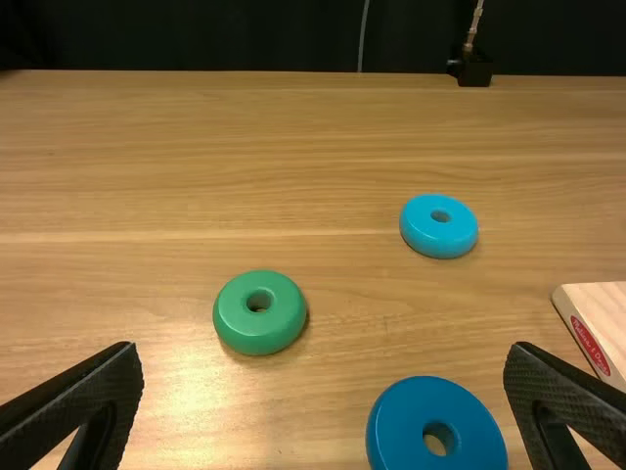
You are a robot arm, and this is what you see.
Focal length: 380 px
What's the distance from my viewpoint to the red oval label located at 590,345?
Roughly 9.1 inches
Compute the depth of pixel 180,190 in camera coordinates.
Roughly 13.7 inches
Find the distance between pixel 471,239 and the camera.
Roughly 11.5 inches
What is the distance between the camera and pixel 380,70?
Roughly 24.3 inches
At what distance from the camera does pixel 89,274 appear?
Roughly 10.7 inches
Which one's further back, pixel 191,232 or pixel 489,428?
Pixel 191,232
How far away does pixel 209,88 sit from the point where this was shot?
Roughly 20.4 inches
